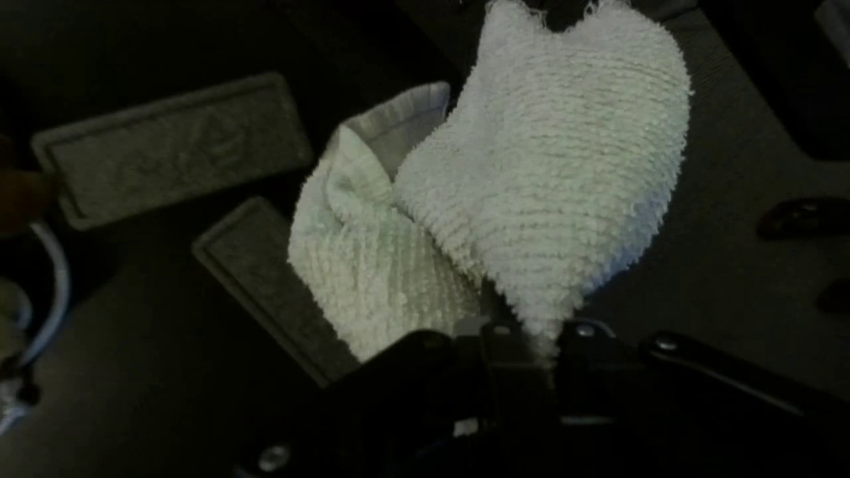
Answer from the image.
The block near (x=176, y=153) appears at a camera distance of 26.8 cm.
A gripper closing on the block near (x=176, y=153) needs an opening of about 5.5 cm.
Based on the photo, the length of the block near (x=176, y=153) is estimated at 12.9 cm.
